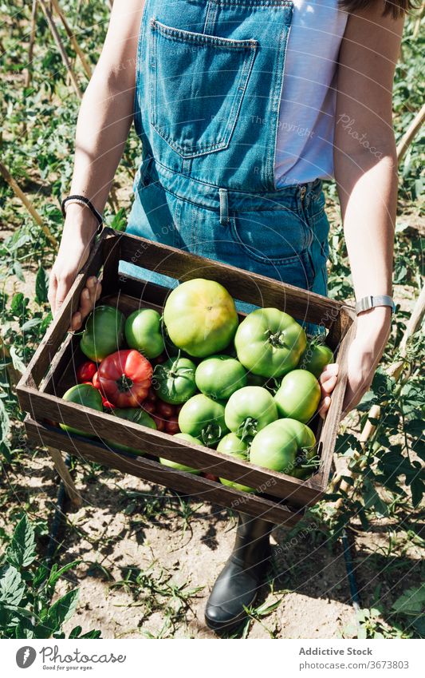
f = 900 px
Query: Estimate depth: the beaded bracelet.
1) 9.3 feet 2) 4.3 feet 3) 6.3 feet 4) 2.9 feet
Result: 2
Query: What's the depth to the tomato at pixel (200, 317)?
1) 0.8 feet 2) 3.9 feet 3) 1.4 feet 4) 2.3 feet
Result: 2
Query: ok so the black rubber boot and the wooden crate, which one is further away from the camera in this shot
1) the wooden crate 2) the black rubber boot
Result: 2
Query: In this picture, how far from the camera is the dark red heirloom tomato at pixel (125, 378)?
1) 3.9 feet 2) 2.7 feet
Result: 1
Query: Checking: how far is the wooden slat at pixel (167, 447) from my camera right now?
1) 3.7 feet 2) 2.4 feet
Result: 1
